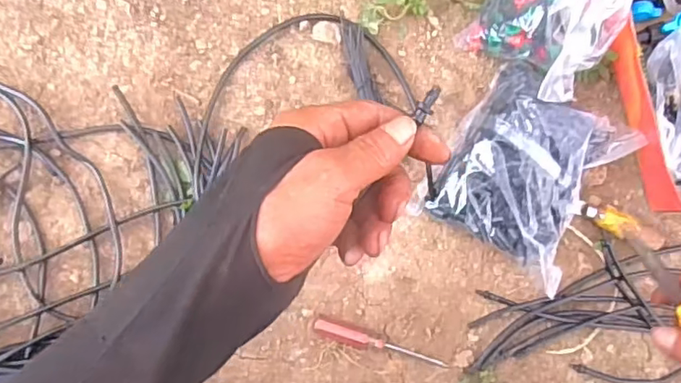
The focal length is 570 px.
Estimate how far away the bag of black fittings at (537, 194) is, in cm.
64.4
